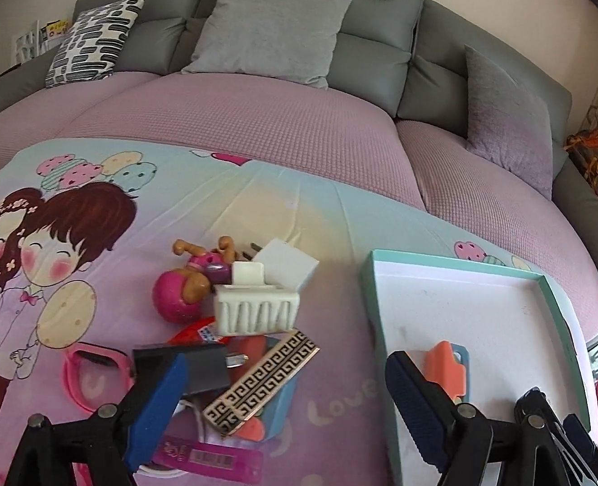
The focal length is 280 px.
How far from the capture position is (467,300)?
248mm

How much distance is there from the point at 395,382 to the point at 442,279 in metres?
0.201

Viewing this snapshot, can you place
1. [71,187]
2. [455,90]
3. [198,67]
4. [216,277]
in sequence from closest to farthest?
[216,277] → [71,187] → [198,67] → [455,90]

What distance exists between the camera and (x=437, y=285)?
9.95 inches

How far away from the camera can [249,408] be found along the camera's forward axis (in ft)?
0.416

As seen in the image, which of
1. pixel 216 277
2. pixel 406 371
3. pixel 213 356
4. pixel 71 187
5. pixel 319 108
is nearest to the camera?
pixel 406 371

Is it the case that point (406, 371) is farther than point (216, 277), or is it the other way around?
point (216, 277)

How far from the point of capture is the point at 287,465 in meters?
0.131

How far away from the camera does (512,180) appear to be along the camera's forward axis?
584 millimetres

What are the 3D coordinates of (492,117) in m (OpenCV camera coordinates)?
(0.553, -0.382, 0.595)

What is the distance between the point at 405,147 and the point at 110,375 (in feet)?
2.336

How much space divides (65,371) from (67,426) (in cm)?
11.7

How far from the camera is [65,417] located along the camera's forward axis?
108mm

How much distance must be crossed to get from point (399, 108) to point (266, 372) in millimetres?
897

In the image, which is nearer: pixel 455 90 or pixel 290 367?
pixel 290 367

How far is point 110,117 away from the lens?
0.414 metres

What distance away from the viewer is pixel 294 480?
0.124 meters

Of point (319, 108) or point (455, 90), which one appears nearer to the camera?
point (319, 108)

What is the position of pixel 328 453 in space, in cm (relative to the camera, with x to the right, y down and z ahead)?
(2.1, 13.4, 14.0)

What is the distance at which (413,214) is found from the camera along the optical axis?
13.19 inches

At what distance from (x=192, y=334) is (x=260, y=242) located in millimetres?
107

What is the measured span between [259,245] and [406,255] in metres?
0.131

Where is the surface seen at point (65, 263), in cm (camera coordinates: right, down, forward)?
(-21.3, 1.1, 18.6)
